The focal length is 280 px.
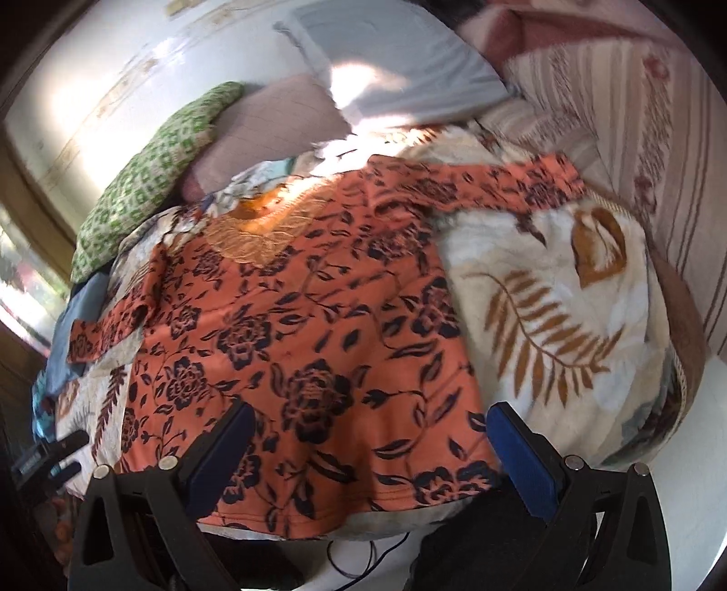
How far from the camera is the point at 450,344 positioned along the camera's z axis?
21.4 centimetres

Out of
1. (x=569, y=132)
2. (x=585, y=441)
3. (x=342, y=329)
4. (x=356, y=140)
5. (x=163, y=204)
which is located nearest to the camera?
(x=585, y=441)

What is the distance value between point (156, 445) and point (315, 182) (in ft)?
1.547

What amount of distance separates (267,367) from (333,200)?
0.863 ft

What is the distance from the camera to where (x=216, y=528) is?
0.585 feet

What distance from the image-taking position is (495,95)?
40.0cm

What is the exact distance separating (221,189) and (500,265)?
664 mm

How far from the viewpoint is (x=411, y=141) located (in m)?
0.450

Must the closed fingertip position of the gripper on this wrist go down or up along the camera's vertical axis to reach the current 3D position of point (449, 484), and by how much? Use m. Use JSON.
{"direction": "down", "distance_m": 0.077}

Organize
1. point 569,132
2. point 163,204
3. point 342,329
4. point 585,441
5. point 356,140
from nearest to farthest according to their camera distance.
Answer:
point 585,441 < point 342,329 < point 569,132 < point 356,140 < point 163,204

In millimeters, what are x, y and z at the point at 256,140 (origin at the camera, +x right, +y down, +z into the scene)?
(-276, -442, 547)

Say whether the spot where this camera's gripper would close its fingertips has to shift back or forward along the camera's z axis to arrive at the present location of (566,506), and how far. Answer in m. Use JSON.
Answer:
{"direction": "back", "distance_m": 0.084}

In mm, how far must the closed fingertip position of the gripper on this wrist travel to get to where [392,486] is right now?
96

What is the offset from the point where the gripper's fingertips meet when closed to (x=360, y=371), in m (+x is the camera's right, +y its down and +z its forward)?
(-0.007, 0.006, 0.097)

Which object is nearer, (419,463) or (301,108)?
(419,463)

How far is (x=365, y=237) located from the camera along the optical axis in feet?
1.044

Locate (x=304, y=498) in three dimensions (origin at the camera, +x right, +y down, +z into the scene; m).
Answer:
(-0.048, 0.134, 0.175)

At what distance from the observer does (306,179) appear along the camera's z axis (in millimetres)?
470

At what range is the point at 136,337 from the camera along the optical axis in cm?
35.4

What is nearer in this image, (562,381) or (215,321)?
(562,381)

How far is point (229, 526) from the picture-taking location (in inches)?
6.71

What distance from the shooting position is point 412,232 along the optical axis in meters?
0.292

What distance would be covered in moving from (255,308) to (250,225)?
0.701 ft

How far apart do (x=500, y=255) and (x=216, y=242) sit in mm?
442

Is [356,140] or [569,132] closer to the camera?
[569,132]

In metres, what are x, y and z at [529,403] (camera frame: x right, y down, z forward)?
(0.122, 0.064, 0.180)

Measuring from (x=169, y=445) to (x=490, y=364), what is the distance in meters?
0.327
